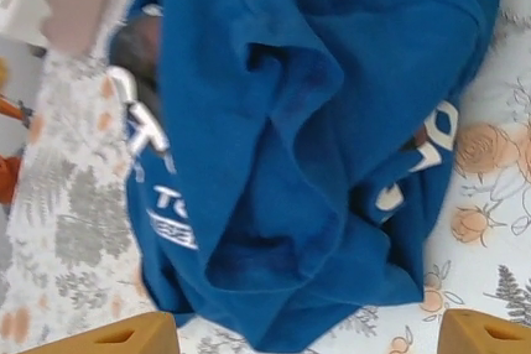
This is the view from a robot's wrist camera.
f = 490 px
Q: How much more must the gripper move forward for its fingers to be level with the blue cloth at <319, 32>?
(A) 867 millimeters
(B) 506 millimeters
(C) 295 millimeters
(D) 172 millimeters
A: D
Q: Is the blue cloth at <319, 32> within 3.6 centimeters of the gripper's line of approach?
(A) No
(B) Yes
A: B
